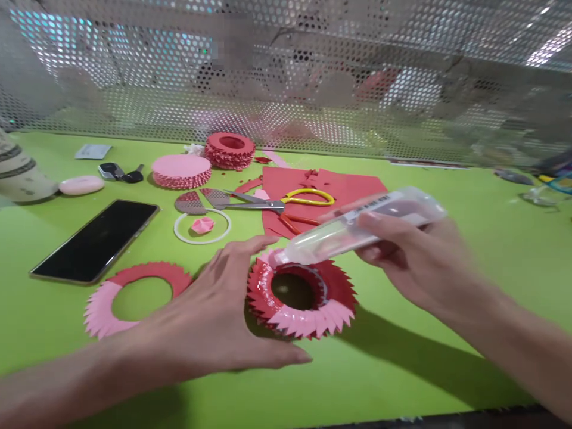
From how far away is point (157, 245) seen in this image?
240 mm

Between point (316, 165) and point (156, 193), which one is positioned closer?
point (156, 193)

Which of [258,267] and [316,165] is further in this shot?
[316,165]

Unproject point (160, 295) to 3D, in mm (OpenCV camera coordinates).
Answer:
(-144, 124, 194)

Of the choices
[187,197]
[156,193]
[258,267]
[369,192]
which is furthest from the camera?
[369,192]

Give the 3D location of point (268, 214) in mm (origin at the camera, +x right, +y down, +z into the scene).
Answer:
(-34, 1, 338)

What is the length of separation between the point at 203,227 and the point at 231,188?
0.455ft

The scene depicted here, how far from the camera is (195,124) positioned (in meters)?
0.511

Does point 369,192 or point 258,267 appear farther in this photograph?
point 369,192

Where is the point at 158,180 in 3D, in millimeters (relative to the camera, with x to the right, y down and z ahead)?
(-239, -85, 316)

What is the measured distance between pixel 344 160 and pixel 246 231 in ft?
1.400

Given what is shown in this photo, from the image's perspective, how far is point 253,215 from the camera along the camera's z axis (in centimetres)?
32.9

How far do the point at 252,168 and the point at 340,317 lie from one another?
0.395m

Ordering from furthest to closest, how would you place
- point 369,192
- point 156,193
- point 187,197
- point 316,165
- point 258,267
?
point 316,165, point 369,192, point 187,197, point 156,193, point 258,267

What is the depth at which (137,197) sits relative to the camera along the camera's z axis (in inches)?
11.57

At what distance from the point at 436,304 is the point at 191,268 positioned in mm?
251

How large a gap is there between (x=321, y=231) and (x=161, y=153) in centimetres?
46.2

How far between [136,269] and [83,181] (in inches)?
9.37

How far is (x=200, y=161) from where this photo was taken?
0.350 meters

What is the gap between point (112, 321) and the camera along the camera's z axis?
164 millimetres

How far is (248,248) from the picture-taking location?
16.3cm

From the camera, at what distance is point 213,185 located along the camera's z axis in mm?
366

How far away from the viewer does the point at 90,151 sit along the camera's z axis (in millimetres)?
339
